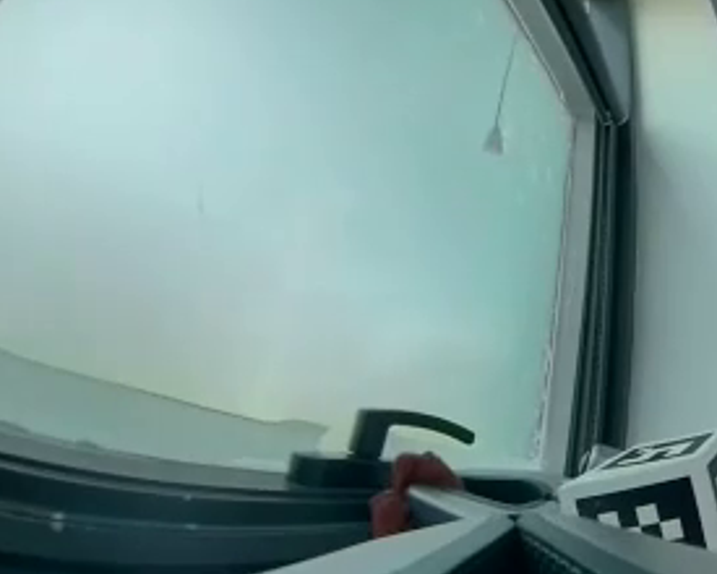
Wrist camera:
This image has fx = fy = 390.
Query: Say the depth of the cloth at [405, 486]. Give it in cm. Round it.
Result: approx. 24cm
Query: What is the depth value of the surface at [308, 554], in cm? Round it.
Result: approx. 20cm
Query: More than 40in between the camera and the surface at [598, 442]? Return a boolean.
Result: false
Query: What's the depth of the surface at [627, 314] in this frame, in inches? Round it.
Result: approx. 22in
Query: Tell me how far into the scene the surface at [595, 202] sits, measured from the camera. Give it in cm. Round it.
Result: approx. 63cm
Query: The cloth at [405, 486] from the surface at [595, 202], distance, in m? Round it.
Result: approx. 0.63m
